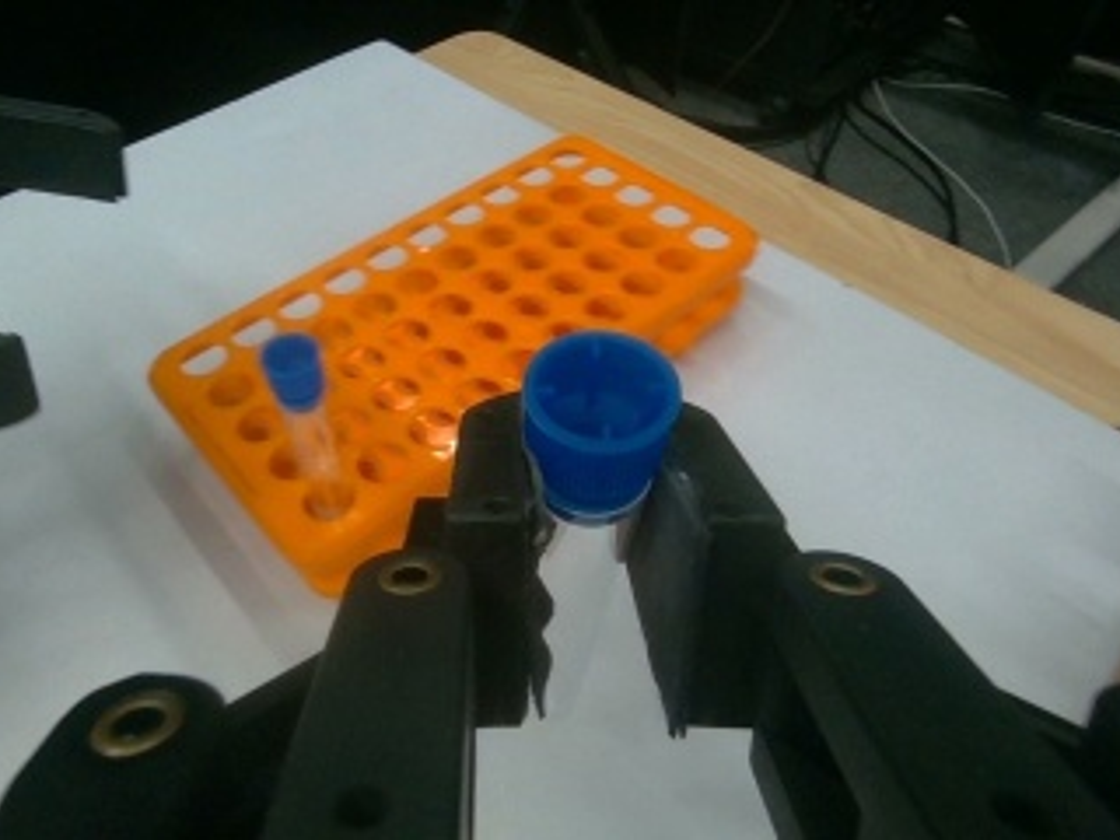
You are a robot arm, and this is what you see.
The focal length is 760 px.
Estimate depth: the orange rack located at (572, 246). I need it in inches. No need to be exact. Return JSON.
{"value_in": 14}
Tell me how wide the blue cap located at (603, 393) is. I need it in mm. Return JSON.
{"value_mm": 15}
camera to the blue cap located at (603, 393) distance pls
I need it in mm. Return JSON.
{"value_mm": 84}
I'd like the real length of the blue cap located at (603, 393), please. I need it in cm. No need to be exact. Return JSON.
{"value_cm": 2}
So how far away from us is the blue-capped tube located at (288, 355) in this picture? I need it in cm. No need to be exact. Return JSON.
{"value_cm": 20}
